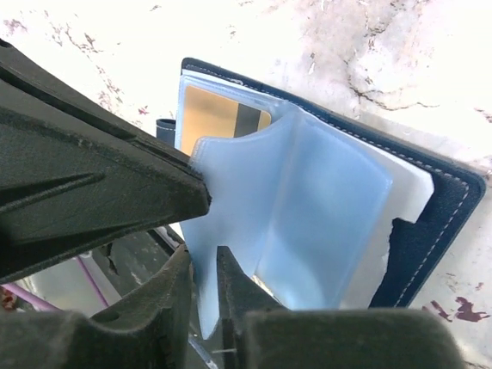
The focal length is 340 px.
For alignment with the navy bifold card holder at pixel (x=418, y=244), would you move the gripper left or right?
right
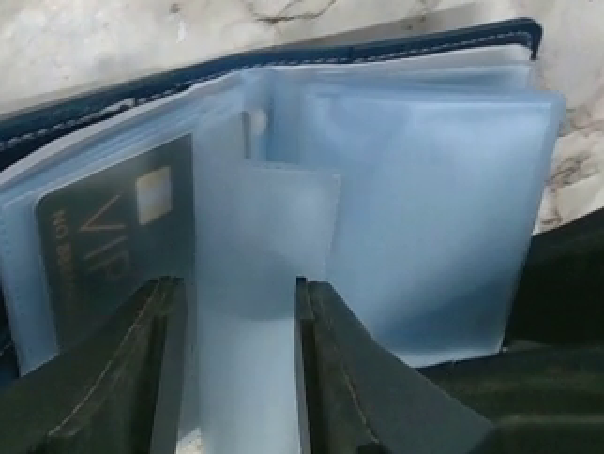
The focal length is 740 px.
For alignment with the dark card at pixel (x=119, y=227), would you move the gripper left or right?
left
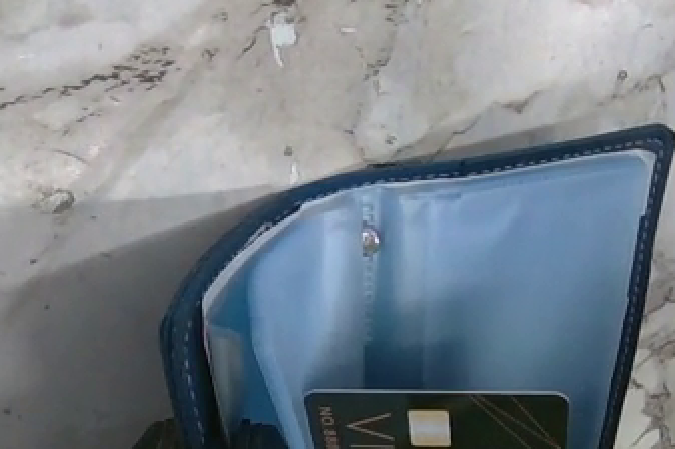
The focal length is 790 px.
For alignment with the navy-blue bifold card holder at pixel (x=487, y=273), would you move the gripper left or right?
right
